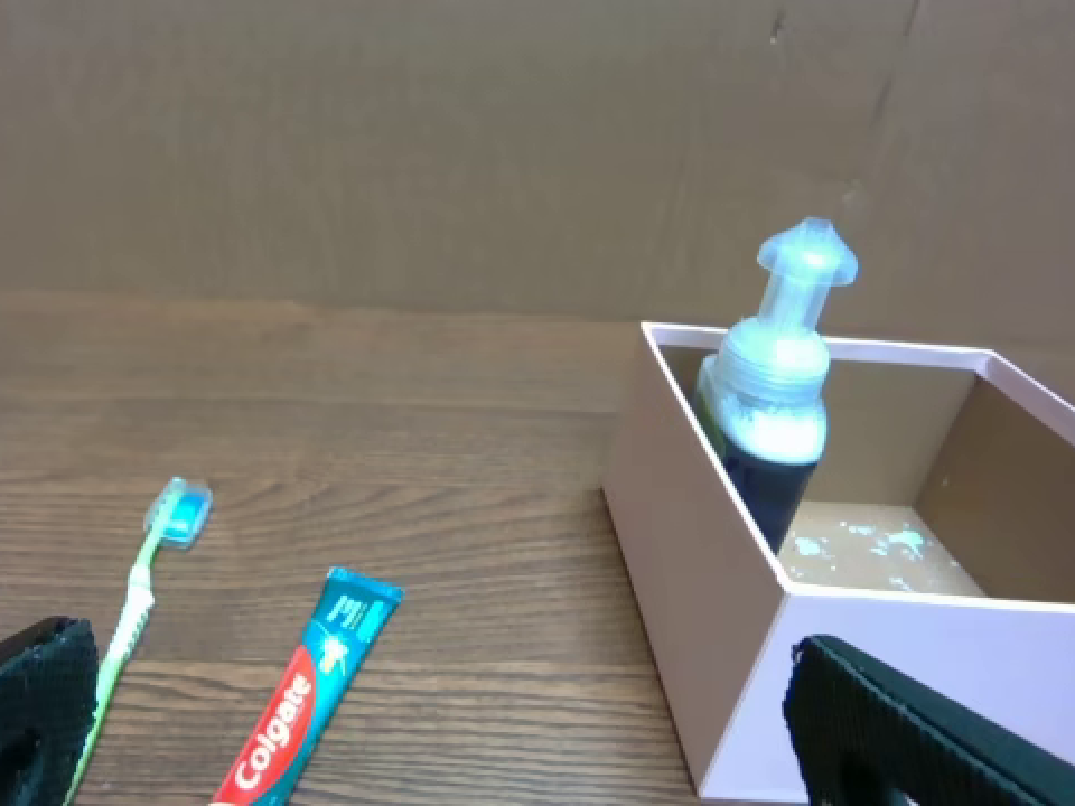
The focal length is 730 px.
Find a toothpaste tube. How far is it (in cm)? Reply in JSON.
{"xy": [359, 601], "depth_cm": 31.5}
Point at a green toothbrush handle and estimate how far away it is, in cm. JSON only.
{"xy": [139, 596], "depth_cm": 31.0}
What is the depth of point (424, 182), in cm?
56.4
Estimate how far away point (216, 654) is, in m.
0.295
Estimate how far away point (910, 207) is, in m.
0.590
